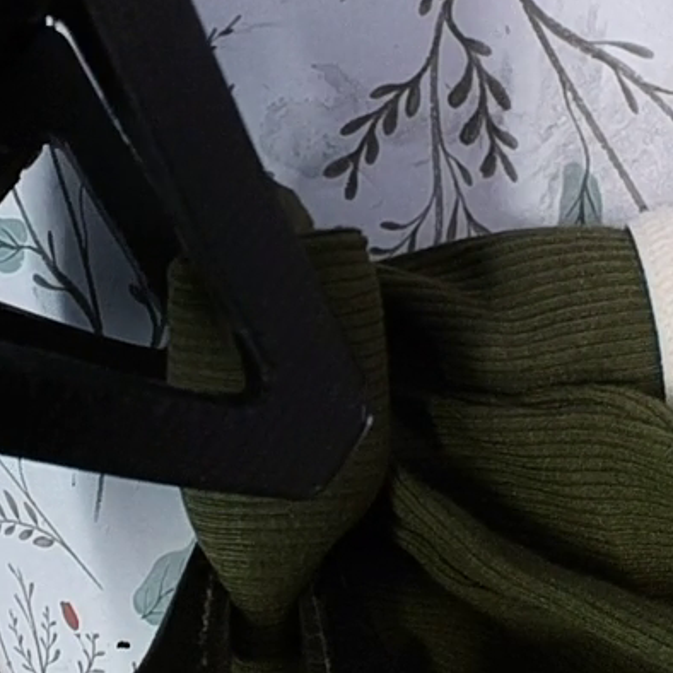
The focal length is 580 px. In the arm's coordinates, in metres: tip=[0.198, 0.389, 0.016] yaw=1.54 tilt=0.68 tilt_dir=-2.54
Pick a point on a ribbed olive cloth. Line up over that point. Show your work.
Ribbed olive cloth: pixel (526, 542)
Where the gripper would land: (266, 557)
Offset right in the picture ≈ 0.044 m
Offset up in the picture ≈ 0.007 m
Picture right, in the arm's axes = (cos(yaw), sin(yaw)) = (cos(1.54), sin(1.54)) = (0.031, 1.000)
Picture up, in the arm's axes = (-sin(yaw), cos(yaw)) = (-1.000, 0.031)
Move = offset right · picture right + offset up · picture up = 0.044 · (0.031, 1.000) + 0.007 · (-1.000, 0.031) = (-0.006, 0.044) m
Target = tip + move = (0.198, 0.389) + (-0.006, 0.044) = (0.192, 0.433) m
Length of the move = √((-0.006)² + 0.044²) = 0.044 m
Lined up to begin with (within 0.02 m)? 0.044 ≥ 0.02, so no
